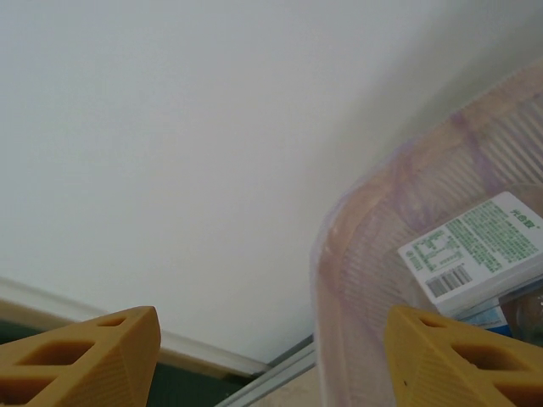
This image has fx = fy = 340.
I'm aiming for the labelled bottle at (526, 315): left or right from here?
Confirmed: right.
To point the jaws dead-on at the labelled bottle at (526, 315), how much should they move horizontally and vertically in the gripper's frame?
Shift 188 mm to the right and 114 mm down.
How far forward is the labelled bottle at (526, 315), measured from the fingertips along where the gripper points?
About 115 mm, forward only.
